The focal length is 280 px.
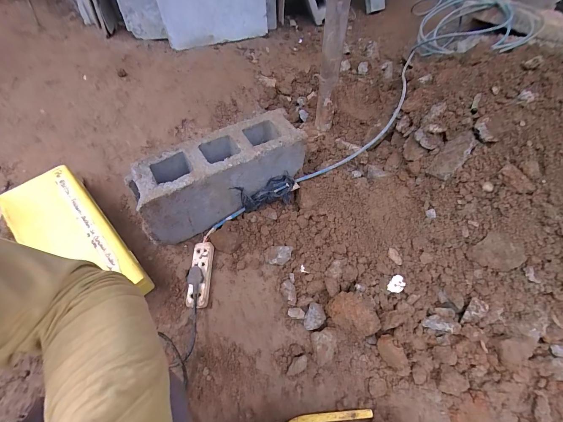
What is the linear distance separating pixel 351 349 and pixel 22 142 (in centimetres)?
105.8

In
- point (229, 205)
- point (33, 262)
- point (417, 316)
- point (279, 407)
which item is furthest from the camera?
point (229, 205)

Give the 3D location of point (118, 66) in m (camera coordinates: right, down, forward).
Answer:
(-0.608, -0.540, 1.051)

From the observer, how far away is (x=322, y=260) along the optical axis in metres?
0.645

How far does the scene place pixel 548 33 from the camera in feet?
2.760

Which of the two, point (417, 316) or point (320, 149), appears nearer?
point (417, 316)

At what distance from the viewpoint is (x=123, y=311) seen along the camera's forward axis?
239 millimetres

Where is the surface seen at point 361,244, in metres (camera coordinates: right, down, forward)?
(0.179, 0.076, 0.630)

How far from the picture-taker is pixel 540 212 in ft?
1.716

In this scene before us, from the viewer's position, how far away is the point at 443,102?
67.1 centimetres

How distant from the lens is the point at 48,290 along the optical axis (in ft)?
0.766

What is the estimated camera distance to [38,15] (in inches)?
49.86

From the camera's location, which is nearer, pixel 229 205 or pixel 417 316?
pixel 417 316

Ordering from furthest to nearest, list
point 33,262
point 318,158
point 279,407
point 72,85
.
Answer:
1. point 72,85
2. point 318,158
3. point 279,407
4. point 33,262

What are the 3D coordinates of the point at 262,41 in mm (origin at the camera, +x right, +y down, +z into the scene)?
(-81, -713, 1184)

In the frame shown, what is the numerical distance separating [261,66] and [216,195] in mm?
703

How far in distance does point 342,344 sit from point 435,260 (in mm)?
259

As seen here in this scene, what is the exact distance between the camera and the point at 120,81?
1.008 m

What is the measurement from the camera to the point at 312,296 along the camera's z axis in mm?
617

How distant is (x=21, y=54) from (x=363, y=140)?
1.376 m

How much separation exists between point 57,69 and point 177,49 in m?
0.439

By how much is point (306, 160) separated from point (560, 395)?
27.38 inches

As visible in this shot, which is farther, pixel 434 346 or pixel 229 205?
pixel 229 205
